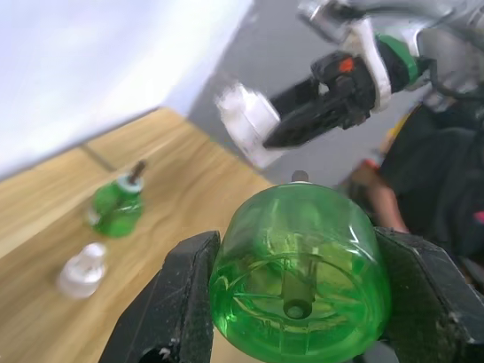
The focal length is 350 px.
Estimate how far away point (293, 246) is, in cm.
7.7
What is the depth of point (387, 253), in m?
0.09
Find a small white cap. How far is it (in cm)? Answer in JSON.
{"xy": [82, 274], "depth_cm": 25.0}
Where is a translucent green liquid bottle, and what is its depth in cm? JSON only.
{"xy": [300, 296], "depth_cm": 8.0}
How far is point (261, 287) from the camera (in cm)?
8.2
